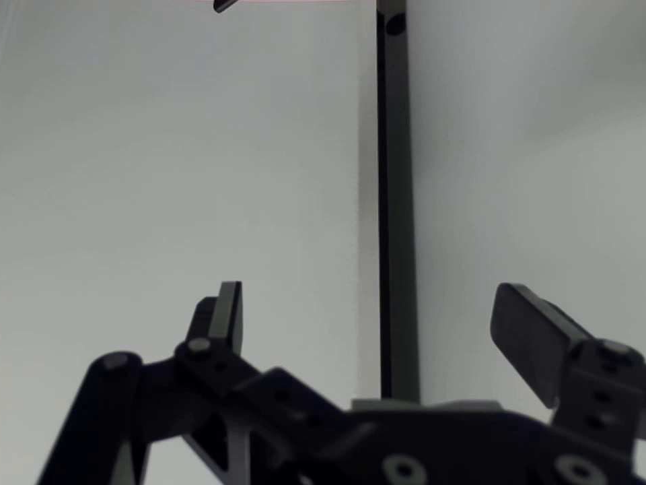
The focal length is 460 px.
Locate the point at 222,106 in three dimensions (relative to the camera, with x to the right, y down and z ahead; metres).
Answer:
(-0.073, -0.098, 0.327)

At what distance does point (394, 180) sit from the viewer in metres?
0.25

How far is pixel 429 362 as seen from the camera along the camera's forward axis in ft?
0.71

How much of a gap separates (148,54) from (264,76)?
16.1 centimetres

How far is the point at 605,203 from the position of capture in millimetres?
196

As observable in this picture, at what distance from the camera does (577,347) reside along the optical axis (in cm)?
12.2

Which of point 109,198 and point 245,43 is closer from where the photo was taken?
point 245,43

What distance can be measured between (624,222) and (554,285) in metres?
0.03

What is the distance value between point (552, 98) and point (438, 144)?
0.172 ft

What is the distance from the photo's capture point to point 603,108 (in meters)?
0.21

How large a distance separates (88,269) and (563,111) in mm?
352

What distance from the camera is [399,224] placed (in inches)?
9.64

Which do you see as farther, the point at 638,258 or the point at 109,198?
the point at 109,198

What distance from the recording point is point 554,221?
205 millimetres

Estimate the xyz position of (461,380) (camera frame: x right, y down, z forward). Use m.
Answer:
(0.060, 0.060, 0.208)

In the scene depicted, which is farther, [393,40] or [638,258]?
[393,40]

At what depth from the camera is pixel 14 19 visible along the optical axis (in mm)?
659

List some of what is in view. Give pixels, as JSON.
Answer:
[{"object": "door", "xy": [173, 201]}]
